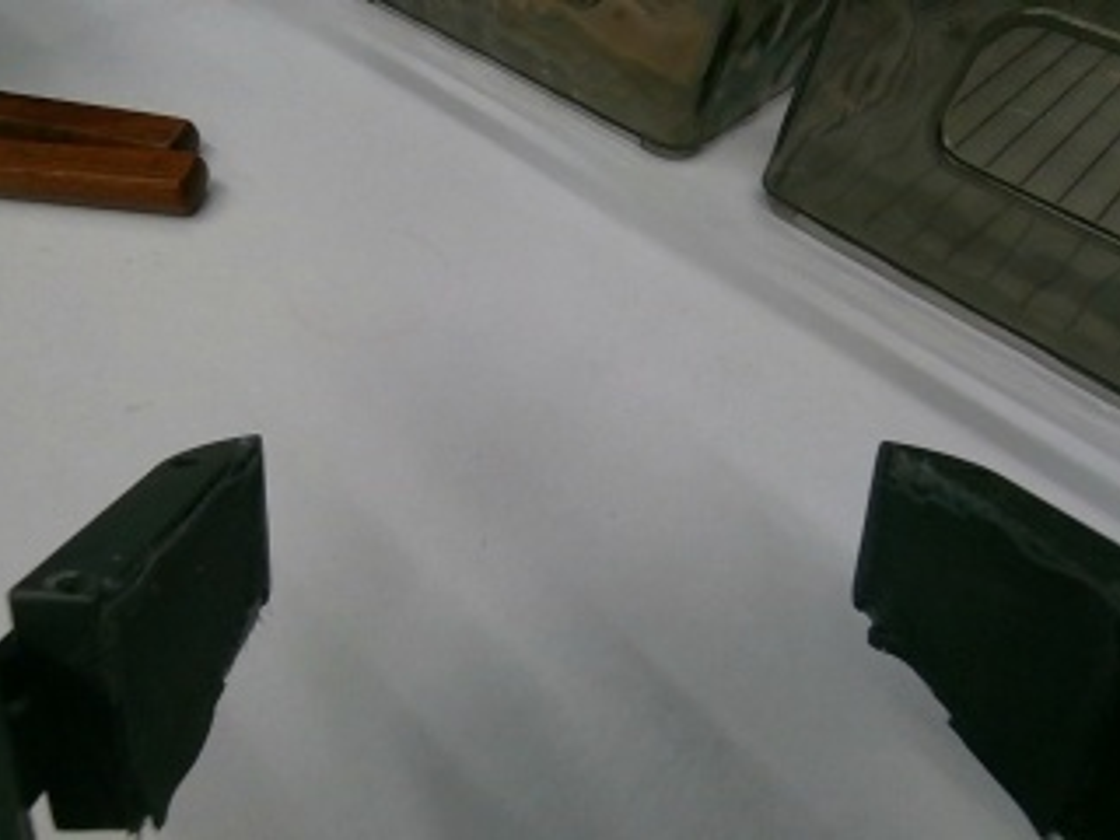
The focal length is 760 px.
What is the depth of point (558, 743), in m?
0.118
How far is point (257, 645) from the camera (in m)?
0.127
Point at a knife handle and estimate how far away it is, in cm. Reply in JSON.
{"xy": [96, 176], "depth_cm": 19.1}
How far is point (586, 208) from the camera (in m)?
0.199
